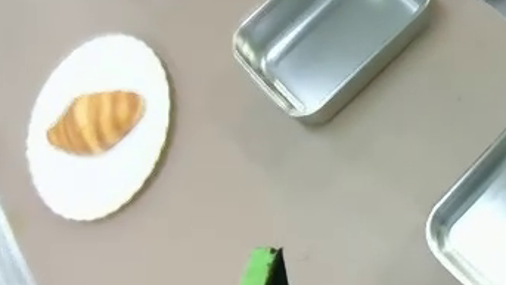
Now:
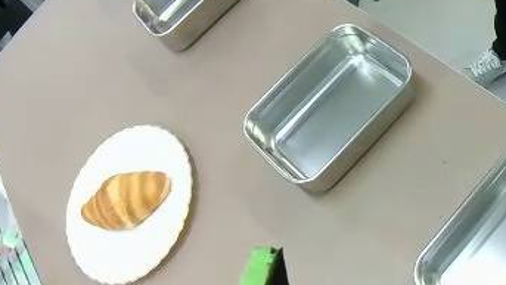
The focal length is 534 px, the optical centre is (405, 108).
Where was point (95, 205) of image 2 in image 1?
[61, 128]
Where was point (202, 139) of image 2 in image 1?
[183, 54]
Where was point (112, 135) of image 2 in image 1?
[81, 45]
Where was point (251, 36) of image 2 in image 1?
out of view
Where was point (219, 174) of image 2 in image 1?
[200, 96]
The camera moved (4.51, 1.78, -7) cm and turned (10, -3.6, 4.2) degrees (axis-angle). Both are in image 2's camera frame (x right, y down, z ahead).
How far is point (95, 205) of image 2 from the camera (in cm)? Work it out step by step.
In image 1: (61, 128)
Lens distortion: too large to triangulate
Estimated depth ≈ 60.8 cm
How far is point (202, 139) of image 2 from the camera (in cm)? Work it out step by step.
In image 1: (183, 54)
Lens distortion: too large to triangulate
Estimated depth ≈ 66.1 cm
